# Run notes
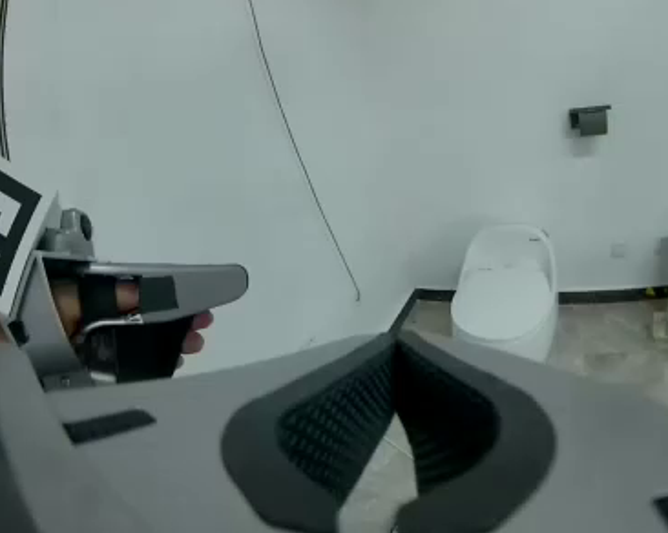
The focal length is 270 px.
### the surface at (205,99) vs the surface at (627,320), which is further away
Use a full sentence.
Out of the surface at (205,99) and the surface at (627,320), the one further from the camera is the surface at (627,320).

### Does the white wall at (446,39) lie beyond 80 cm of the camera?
yes

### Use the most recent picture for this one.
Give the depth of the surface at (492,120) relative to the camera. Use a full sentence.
In camera coordinates, the surface at (492,120) has a depth of 107.2 cm.

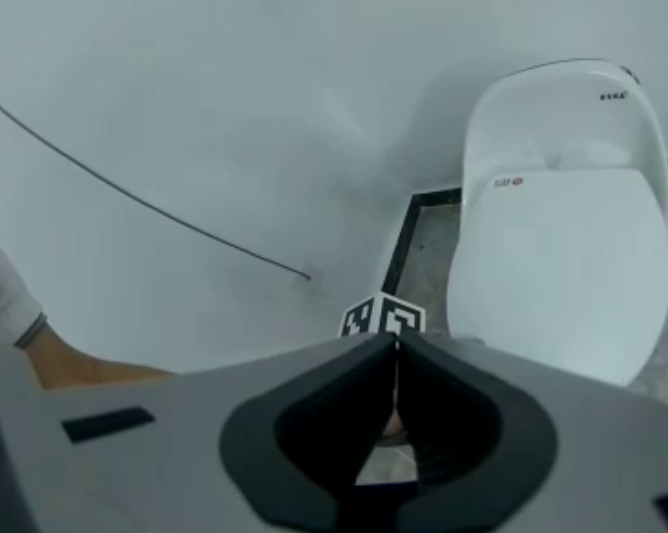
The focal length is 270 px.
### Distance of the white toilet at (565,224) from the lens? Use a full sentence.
The distance from the camera to the white toilet at (565,224) is 36.7 cm.

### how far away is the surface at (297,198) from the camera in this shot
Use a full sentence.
By my estimate, the surface at (297,198) is 80.2 cm from the camera.

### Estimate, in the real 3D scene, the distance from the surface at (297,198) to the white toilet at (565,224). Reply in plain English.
Straight-line distance, the surface at (297,198) to the white toilet at (565,224): 68.0 cm.

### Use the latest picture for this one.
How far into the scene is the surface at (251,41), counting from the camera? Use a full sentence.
The camera depth at the surface at (251,41) is 63.4 cm.

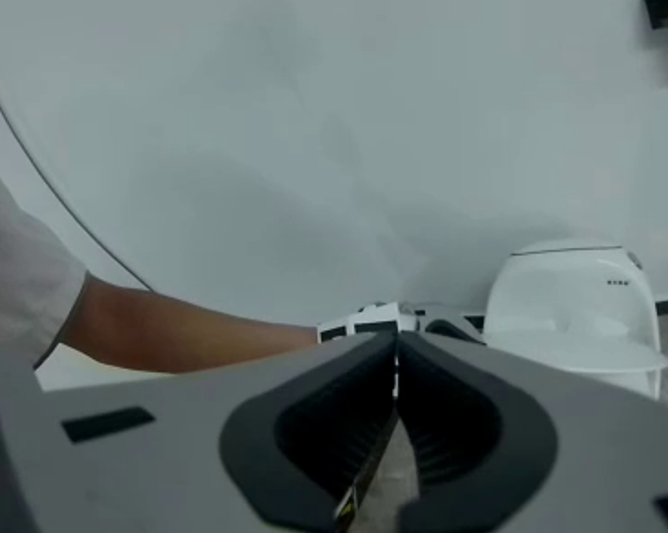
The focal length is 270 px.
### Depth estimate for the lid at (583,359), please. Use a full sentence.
Measured from the camera, the lid at (583,359) is 45.4 cm away.

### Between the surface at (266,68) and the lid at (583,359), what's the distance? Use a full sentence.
The distance of the surface at (266,68) from the lid at (583,359) is about 119.9 cm.

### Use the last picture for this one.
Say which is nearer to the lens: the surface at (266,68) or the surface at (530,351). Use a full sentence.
The surface at (266,68) and the surface at (530,351) differ in depth, and the closer of them is the surface at (530,351).

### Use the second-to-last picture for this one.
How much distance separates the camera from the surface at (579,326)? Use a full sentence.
By my estimate, the surface at (579,326) is 31.2 cm from the camera.

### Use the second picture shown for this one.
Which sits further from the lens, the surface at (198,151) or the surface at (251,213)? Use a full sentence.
Of the surface at (251,213) and the surface at (198,151), the one with the larger depth is the surface at (251,213).

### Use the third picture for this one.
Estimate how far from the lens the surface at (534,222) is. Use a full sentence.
By my estimate, the surface at (534,222) is 68.8 cm from the camera.

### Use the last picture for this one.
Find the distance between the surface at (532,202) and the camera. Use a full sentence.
The distance from the camera to the surface at (532,202) is 65.0 cm.

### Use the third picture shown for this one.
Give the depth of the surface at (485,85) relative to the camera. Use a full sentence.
The surface at (485,85) lies at roughly 51.3 cm from the camera.

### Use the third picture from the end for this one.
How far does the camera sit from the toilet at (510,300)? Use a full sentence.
Seen from the camera, the toilet at (510,300) lies at a depth of 93.1 cm.

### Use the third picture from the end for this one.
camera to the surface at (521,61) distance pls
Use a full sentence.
The camera sees the surface at (521,61) at a depth of 84.6 cm.

